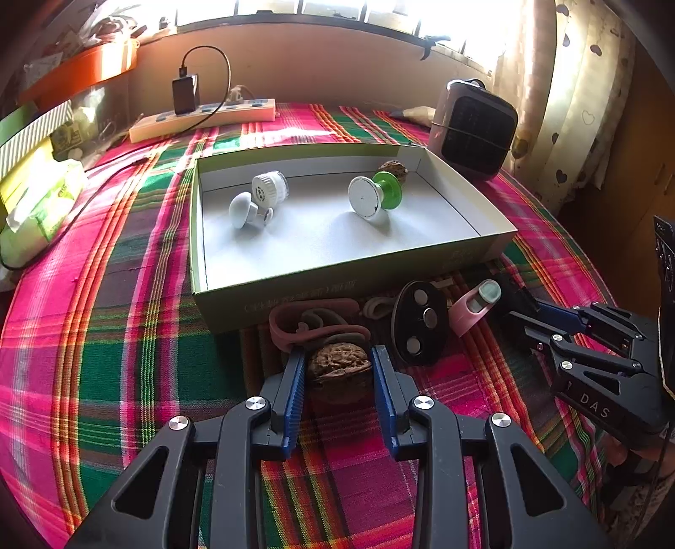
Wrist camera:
### the depth at the spot at pixel 246,170 (mm)? Roughly is fine. Return JSON.
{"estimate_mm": 201}

### Calculate the distance from the spot at pixel 246,170 to the spot at pixel 163,130. In mm, please. Roughly is fine. Return JSON.
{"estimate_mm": 256}

### Find the distance between the spot at pixel 121,300 and the camera. In mm, please. Roughly is fine. Return JSON.
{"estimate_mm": 126}

### What depth does the camera see the spot at pixel 535,237 at (mm)? Roughly is fine. Return JSON.
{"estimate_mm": 254}

